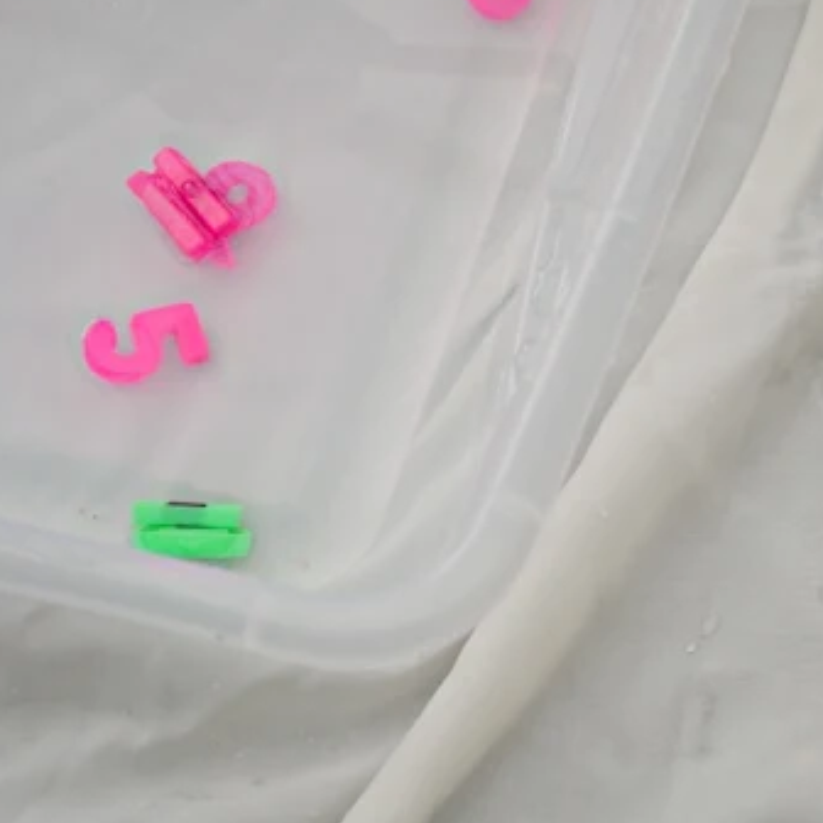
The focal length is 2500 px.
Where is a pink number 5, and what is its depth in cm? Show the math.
Position in the image: (145, 344)
Endpoints: (86, 358), (199, 329)
Apparent size = sqrt((199 - 86)^2 + (358 - 329)^2) = 117 px
True size: about 3.4 cm
Depth = focal length * true size / apparent size = 2500 * 3.4 / 117 = 72.6 cm
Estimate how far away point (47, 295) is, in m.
0.741
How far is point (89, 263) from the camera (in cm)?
74.6
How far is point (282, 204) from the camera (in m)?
0.759
